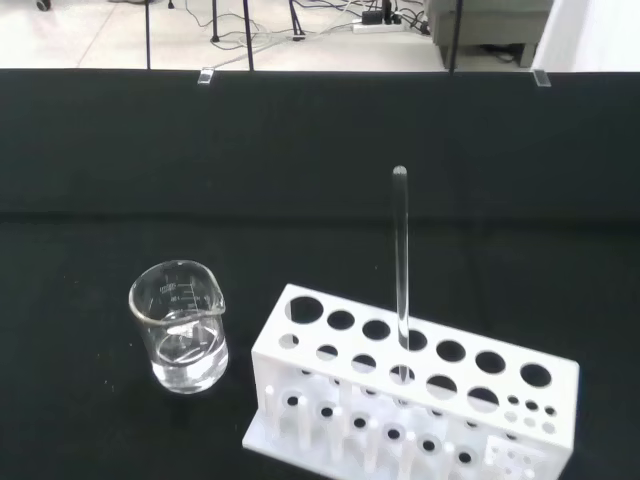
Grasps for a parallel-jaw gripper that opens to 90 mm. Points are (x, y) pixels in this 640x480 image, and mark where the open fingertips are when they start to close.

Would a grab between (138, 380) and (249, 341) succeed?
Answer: No

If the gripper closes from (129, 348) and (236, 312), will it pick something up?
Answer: Yes

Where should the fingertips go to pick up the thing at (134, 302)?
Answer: [[122, 329], [233, 298]]

